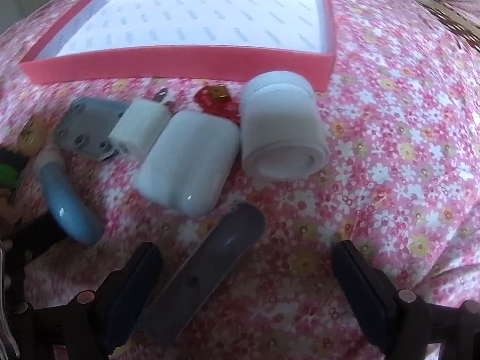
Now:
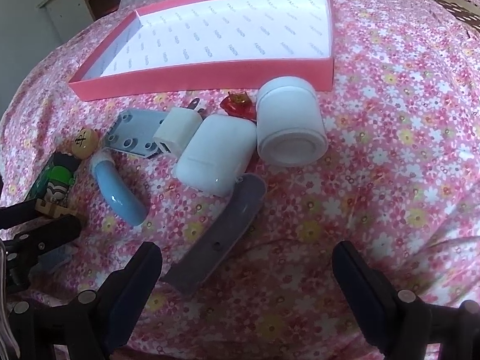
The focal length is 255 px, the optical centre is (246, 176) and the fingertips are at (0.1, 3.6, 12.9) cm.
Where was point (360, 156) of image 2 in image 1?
[358, 173]
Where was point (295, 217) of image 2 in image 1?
[286, 244]
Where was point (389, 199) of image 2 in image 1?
[392, 225]
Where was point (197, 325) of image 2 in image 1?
out of view
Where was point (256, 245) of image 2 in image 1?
[240, 279]
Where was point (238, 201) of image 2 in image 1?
[222, 230]
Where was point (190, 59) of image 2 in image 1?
[159, 41]
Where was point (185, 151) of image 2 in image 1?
[150, 155]
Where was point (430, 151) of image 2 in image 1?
[431, 169]
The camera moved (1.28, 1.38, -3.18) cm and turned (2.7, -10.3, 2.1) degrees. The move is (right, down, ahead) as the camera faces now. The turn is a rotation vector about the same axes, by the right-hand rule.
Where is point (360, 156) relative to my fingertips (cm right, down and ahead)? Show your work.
Match in image 1: (358, 173)
Lens distortion: small
With the camera's turn undone = (358, 173) rotated by (-2.7, 10.3, -2.1) degrees = (418, 180)
Parallax in x = 418 - 360 = 58 px
Pixels from centre = 418 - 246 = 172 px
Depth = (focal length * move right - pixels from centre * move ahead) / parallax = (255 * 1.28 - 172 * (-3.18)) / 58 = (326.4 - (-546.96)) / 58 = 873.36 / 58 = 15.1 cm
Right of the camera ≈ 7.2 cm
Down from the camera ≈ -1.3 cm
Offset = (right, down, depth) - fingertips = (7.2, -1.3, 15.1) - (0.1, 3.6, 12.9) = (7.1, -4.9, 2.2) cm
Between the fingers? no
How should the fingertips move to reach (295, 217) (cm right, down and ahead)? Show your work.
Match in image 1: (286, 244)
Lens distortion: small
With the camera's turn undone = (286, 244) rotated by (-2.7, 10.3, -2.1) degrees = (339, 258)
Parallax in x = 339 - 295 = 44 px
Pixels from centre = 339 - 246 = 93 px
Depth = (focal length * move right - pixels from centre * move ahead) / parallax = (255 * 1.28 - 93 * (-3.18)) / 44 = (326.4 - (-295.74)) / 44 = 622.14 / 44 = 14.1 cm
Right of the camera = (x - centre x) * depth / focal length = (295 - 246) * 14.1 / 255 = 2.7 cm
Down from the camera = (y - centre y) * depth / focal length = (217 - 176) * 14.1 / 255 = 2.3 cm
Offset = (right, down, depth) - fingertips = (2.7, 2.3, 14.1) - (0.1, 3.6, 12.9) = (2.6, -1.3, 1.2) cm
Between the fingers? maybe
